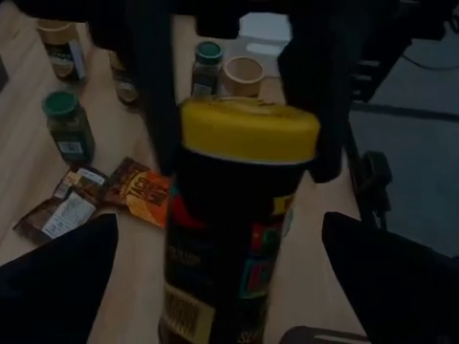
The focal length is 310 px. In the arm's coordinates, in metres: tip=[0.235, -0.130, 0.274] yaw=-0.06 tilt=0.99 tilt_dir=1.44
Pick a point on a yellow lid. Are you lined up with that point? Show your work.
Yellow lid: pixel (244, 129)
Spot straight below the gripper: (223, 228)
Offset right in the image: about 0.000 m
Offset up in the image: about 0.013 m
Image right, in the arm's axes = (cos(yaw), sin(yaw)) = (cos(-0.06), sin(-0.06)) = (0.998, -0.060)
Image up, in the arm's axes = (-sin(yaw), cos(yaw)) = (0.060, 0.998)
Move = offset right * image right + offset up * image up = 0.000 * (0.998, -0.060) + 0.013 * (0.060, 0.998) = (0.001, 0.013) m
Goal = tip + move = (0.235, -0.130) + (0.001, 0.013) = (0.236, -0.117) m
Length of the move = sqrt(0.001^2 + 0.013^2) = 0.013 m
Lined up (within 0.02 m)? 0.013 < 0.02, so yes
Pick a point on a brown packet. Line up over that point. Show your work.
Brown packet: pixel (65, 210)
Spot straight below the gripper: (223, 228)
Offset right in the image: about -0.152 m
Offset up in the image: about 0.153 m
Image right, in the arm's axes = (cos(yaw), sin(yaw)) = (cos(-0.06), sin(-0.06)) = (0.998, -0.060)
Image up, in the arm's axes = (-sin(yaw), cos(yaw)) = (0.060, 0.998)
Move = offset right * image right + offset up * image up = -0.152 * (0.998, -0.060) + 0.153 * (0.060, 0.998) = (-0.143, 0.162) m
Goal = tip + move = (0.235, -0.130) + (-0.143, 0.162) = (0.092, 0.032) m
Length of the move = sqrt((-0.143)^2 + 0.162^2) = 0.216 m
Lined up already (within 0.02 m)? 0.216 >= 0.02, so no
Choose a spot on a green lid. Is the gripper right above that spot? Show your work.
Green lid: pixel (61, 103)
Spot straight below the gripper: (223, 228)
Offset right in the image: about -0.158 m
Offset up in the image: about 0.250 m
Image right, in the arm's axes = (cos(yaw), sin(yaw)) = (cos(-0.06), sin(-0.06)) = (0.998, -0.060)
Image up, in the arm's axes = (-sin(yaw), cos(yaw)) = (0.060, 0.998)
Move = offset right * image right + offset up * image up = -0.158 * (0.998, -0.060) + 0.250 * (0.060, 0.998) = (-0.143, 0.259) m
Goal = tip + move = (0.235, -0.130) + (-0.143, 0.259) = (0.092, 0.129) m
Length of the move = sqrt((-0.143)^2 + 0.259^2) = 0.296 m
Lined up (within 0.02 m)? 0.296 >= 0.02, so no
